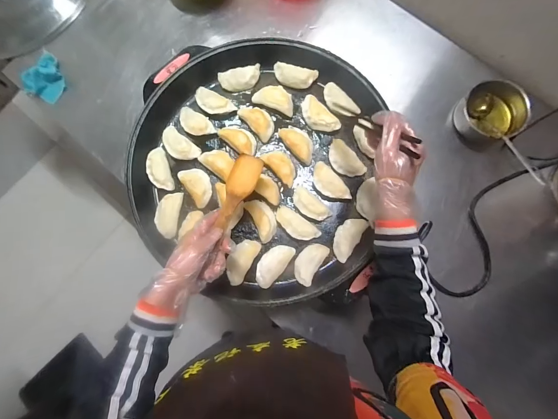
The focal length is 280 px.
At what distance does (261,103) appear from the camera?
62.7 centimetres

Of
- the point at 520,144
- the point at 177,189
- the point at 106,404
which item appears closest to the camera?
the point at 106,404

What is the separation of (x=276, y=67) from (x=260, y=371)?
597 millimetres

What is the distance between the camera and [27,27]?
2.504ft

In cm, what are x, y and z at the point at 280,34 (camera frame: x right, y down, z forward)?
(0.4, -45.6, 73.1)

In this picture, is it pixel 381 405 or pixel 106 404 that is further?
pixel 106 404

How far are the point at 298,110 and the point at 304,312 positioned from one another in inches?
17.93

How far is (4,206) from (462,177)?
217.7 cm

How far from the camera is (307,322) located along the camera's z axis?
62.0cm

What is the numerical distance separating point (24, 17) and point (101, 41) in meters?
0.239

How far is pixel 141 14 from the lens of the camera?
0.755m

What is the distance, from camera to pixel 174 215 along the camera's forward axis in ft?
1.908

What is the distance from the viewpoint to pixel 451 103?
0.695 meters

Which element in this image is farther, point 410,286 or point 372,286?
point 372,286

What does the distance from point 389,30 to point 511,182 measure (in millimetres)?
468

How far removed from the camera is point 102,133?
2.428ft

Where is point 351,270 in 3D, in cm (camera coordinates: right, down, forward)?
(13.4, 11.3, 51.8)

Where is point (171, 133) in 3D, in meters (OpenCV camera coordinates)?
(-0.234, -0.165, 0.609)

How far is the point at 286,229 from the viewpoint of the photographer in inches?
22.56

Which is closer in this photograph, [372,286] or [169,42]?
[372,286]

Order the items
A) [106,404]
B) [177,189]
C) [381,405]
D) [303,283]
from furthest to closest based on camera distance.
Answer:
[177,189] → [303,283] → [106,404] → [381,405]

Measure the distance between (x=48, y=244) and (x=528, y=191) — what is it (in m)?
2.159

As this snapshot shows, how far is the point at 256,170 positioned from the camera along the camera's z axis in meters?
0.522
